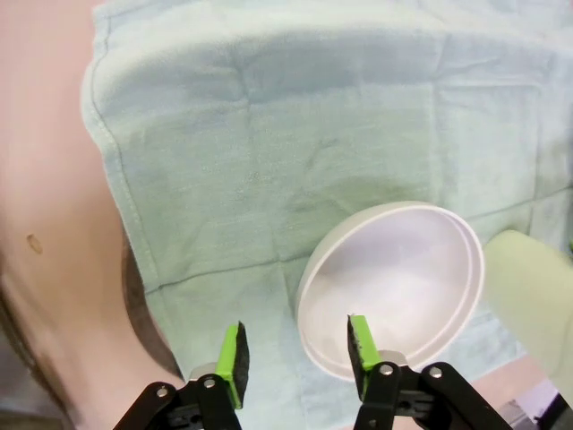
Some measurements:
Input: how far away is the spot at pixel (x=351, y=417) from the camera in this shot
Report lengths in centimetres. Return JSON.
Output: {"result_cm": 24.5}
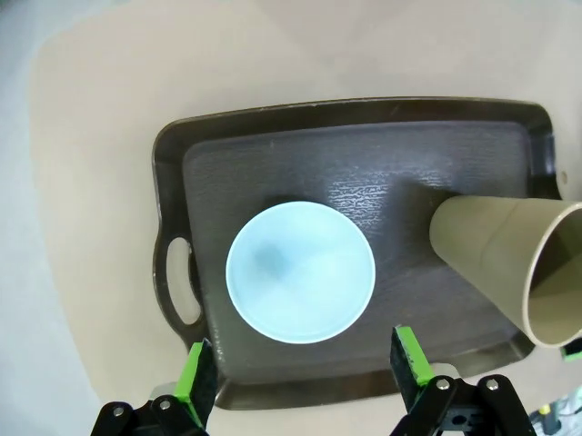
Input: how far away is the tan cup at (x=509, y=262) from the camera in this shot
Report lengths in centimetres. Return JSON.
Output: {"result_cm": 15.1}
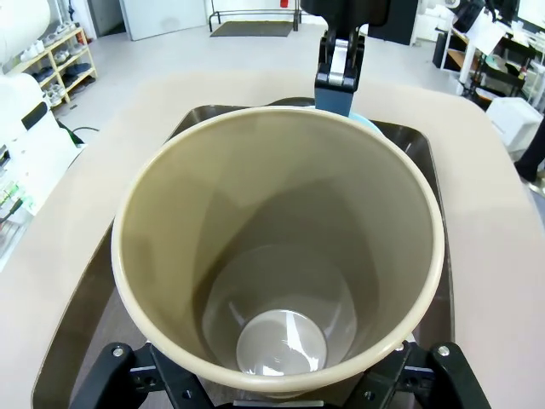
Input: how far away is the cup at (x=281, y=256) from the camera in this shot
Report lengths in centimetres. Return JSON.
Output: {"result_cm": 15.3}
